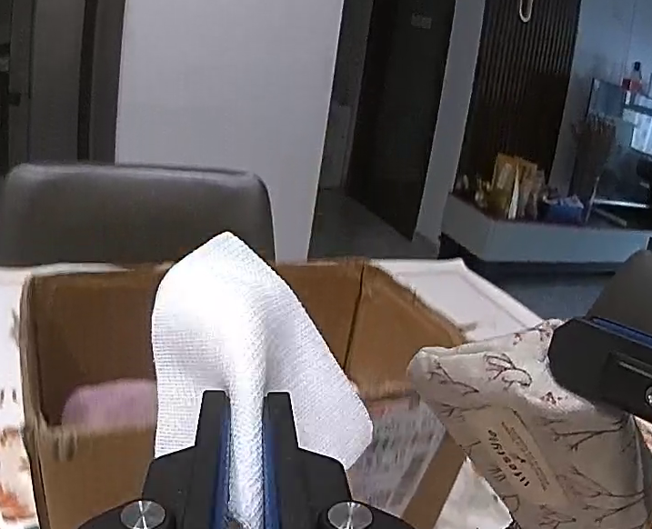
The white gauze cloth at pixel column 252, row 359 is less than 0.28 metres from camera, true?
Yes

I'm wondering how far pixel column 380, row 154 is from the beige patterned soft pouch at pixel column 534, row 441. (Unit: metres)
Just about 3.43 metres.

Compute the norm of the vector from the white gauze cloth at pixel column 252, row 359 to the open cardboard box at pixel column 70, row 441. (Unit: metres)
It comes to 0.10 metres.

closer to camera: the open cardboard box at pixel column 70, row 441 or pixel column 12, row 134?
Closer: the open cardboard box at pixel column 70, row 441

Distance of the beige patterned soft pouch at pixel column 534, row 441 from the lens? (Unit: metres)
Roughly 0.15 metres from the viewpoint.

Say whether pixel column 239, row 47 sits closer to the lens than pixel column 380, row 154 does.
Yes

